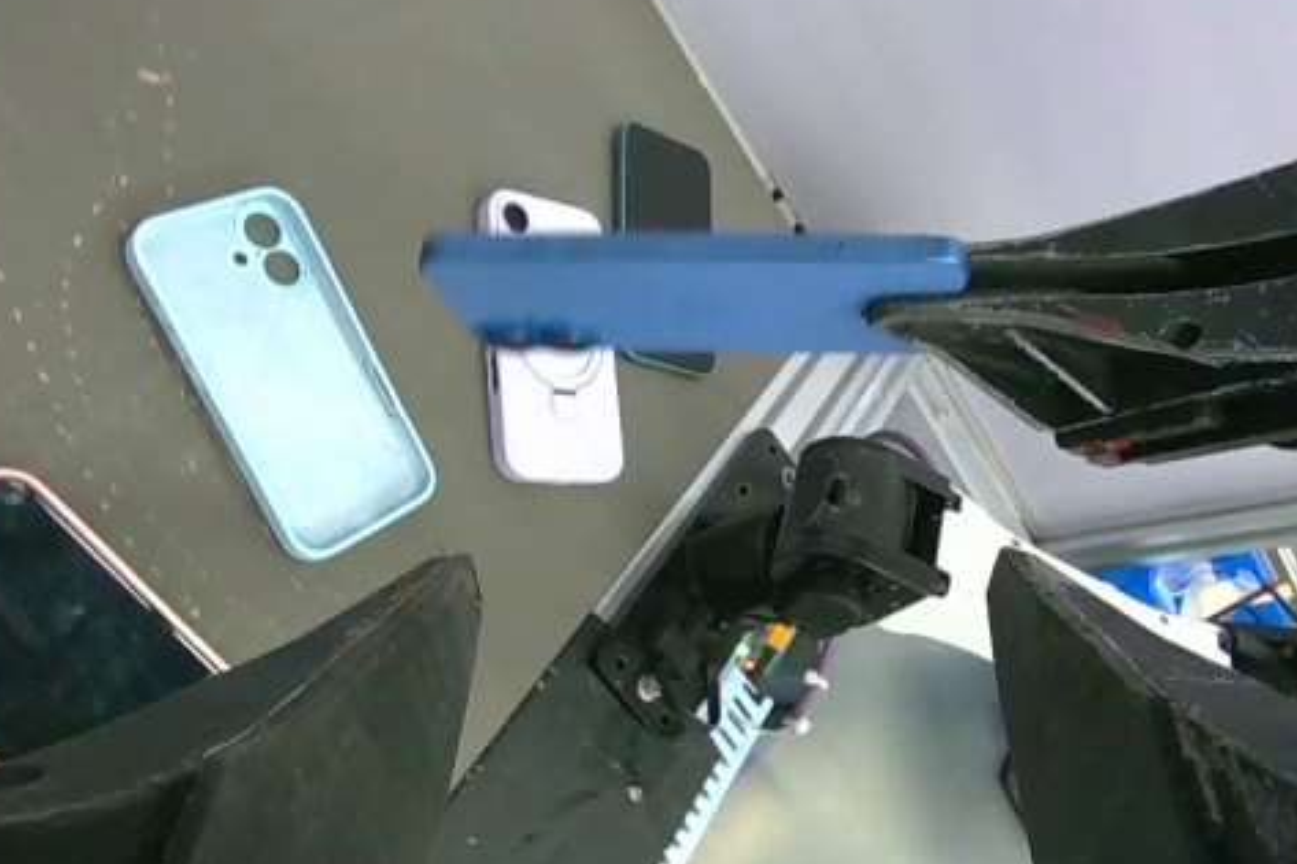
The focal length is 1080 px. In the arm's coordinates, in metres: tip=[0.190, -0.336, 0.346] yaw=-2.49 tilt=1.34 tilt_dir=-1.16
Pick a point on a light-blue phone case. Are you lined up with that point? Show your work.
Light-blue phone case: at (278, 357)
Where the gripper would land if lowered straight down: (62, 736)
Gap right in the picture ≈ 0.049 m
Gap up in the picture ≈ 0.158 m
Picture right, in the arm's axes = (cos(yaw), sin(yaw)) = (cos(-2.49), sin(-2.49)) = (-0.795, -0.606)
Picture up, in the arm's axes = (-sin(yaw), cos(yaw)) = (0.606, -0.795)
Move = gap right · picture right + gap up · picture up = 0.049 · (-0.795, -0.606) + 0.158 · (0.606, -0.795) = (0.057, -0.155) m
New position = tip + move = (0.190, -0.336) + (0.057, -0.155) = (0.247, -0.491) m
Distance to move = √(0.057² + (-0.155)²) = 0.165 m
Lined up (within 0.02 m)? 0.165 ≥ 0.02, so no
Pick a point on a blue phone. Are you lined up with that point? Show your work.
Blue phone: at (632, 289)
Where the gripper would land if lowered straight down: (62, 736)
Gap right in the picture ≈ 0.059 m
Gap up in the picture ≈ 0.107 m
Picture right, in the arm's axes = (cos(yaw), sin(yaw)) = (cos(-2.49), sin(-2.49)) = (-0.795, -0.606)
Picture up, in the arm's axes = (-sin(yaw), cos(yaw)) = (0.606, -0.795)
Move = gap right · picture right + gap up · picture up = 0.059 · (-0.795, -0.606) + 0.107 · (0.606, -0.795) = (0.018, -0.121) m
New position = tip + move = (0.190, -0.336) + (0.018, -0.121) = (0.208, -0.457) m
Distance to move = √(0.018² + (-0.121)²) = 0.122 m
Lined up (within 0.02 m)? 0.122 ≥ 0.02, so no
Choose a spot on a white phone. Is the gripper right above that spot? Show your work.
White phone: at (552, 399)
Where the gripper would land if lowered straight down: (62, 736)
Gap right in the picture ≈ 0.186 m
Gap up in the picture ≈ 0.179 m
Picture right, in the arm's axes = (cos(yaw), sin(yaw)) = (cos(-2.49), sin(-2.49)) = (-0.795, -0.606)
Picture up, in the arm's axes = (-sin(yaw), cos(yaw)) = (0.606, -0.795)
Move = gap right · picture right + gap up · picture up = 0.186 · (-0.795, -0.606) + 0.179 · (0.606, -0.795) = (-0.039, -0.255) m
New position = tip + move = (0.190, -0.336) + (-0.039, -0.255) = (0.151, -0.591) m
Distance to move = √((-0.039)² + (-0.255)²) = 0.258 m
Lined up (within 0.02 m)? 0.258 ≥ 0.02, so no
